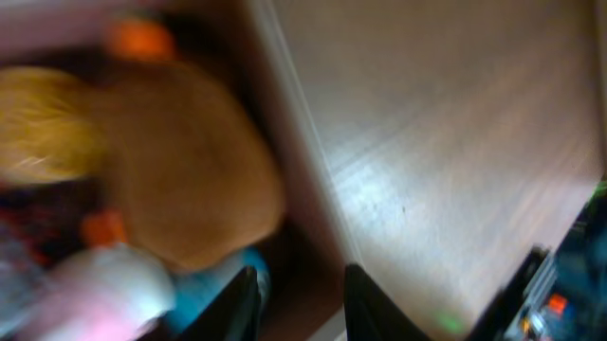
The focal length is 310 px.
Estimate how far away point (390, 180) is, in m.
0.31
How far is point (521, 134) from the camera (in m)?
0.45
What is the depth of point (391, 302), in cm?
6.9
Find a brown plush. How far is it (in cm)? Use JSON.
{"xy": [193, 179], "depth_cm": 14.4}
